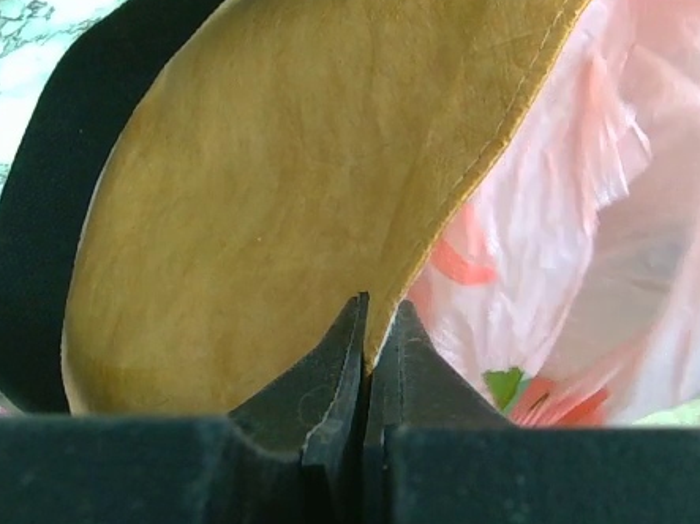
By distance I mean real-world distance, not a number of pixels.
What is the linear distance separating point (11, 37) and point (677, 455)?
38.4 centimetres

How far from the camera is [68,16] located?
346mm

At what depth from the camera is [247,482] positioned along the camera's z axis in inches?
1.70

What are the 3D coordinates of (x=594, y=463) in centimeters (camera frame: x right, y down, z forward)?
(1.3, 1.0, 3.1)

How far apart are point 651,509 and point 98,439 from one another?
2.9 centimetres

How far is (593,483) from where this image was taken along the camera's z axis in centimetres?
3.1

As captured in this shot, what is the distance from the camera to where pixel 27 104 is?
0.34 metres

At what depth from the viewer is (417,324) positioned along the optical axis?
124 millimetres

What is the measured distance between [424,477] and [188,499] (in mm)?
13

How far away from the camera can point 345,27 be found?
5.74 inches

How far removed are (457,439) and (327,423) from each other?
45mm

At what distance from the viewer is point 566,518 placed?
1.18 inches

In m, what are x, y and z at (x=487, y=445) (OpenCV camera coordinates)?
(0.007, 0.010, 0.033)

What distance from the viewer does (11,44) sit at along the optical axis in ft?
1.10

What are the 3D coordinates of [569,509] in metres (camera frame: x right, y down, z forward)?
(0.011, 0.012, 0.030)

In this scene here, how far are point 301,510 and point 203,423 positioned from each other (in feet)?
0.07

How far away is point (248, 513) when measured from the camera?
0.04m
